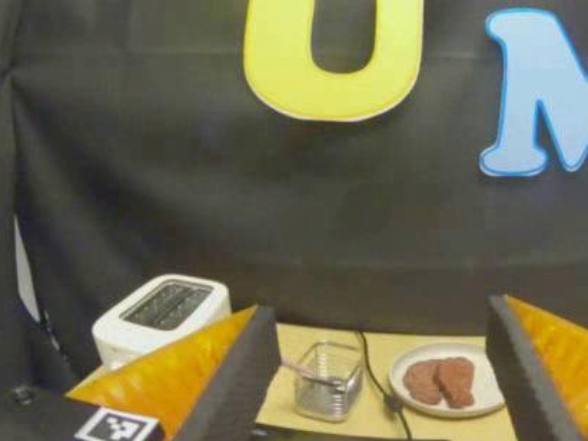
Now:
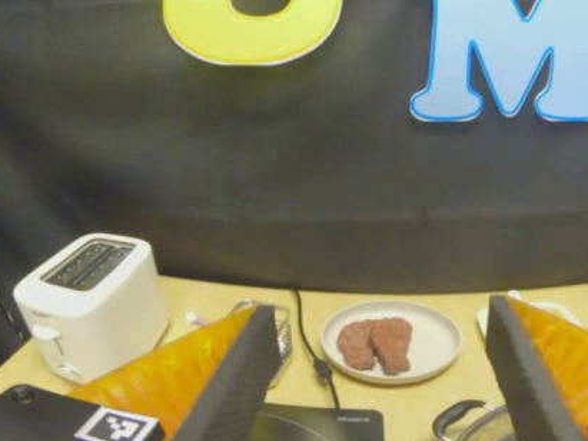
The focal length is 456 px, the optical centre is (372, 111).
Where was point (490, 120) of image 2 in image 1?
[553, 175]
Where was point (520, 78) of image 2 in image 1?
[582, 134]
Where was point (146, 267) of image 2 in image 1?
[222, 308]
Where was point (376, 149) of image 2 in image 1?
[446, 201]
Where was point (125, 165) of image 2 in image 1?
[198, 209]
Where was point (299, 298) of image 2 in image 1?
[365, 339]
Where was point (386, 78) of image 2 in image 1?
[458, 134]
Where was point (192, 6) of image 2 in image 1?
[273, 61]
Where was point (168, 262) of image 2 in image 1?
[235, 303]
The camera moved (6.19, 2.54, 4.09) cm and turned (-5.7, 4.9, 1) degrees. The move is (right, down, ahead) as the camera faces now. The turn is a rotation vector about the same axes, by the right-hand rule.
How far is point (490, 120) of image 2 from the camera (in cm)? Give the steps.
In image 1: (553, 175)
Lens distortion: too large to triangulate
Estimated depth ≈ 77.5 cm
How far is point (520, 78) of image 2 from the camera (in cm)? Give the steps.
In image 1: (582, 134)
Lens distortion: too large to triangulate
Estimated depth ≈ 77.0 cm
